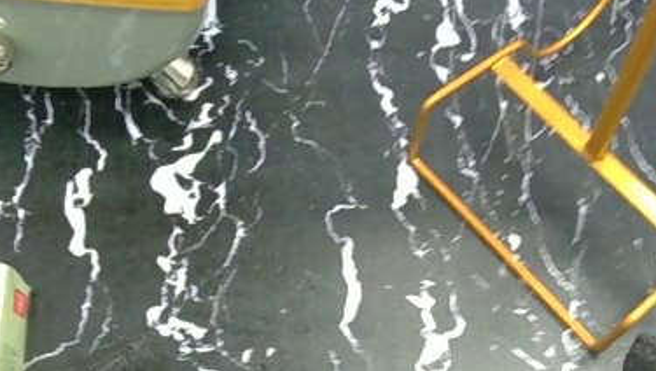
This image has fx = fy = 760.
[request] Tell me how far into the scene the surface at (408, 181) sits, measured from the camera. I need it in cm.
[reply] around 42.5 centimetres
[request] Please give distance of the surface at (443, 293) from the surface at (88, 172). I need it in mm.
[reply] around 206 millimetres
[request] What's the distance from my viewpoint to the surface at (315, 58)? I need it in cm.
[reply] around 46.8 centimetres
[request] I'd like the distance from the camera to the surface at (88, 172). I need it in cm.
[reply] around 43.3 centimetres
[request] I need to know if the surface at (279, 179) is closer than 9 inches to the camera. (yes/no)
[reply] no
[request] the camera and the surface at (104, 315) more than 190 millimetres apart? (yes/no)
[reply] yes
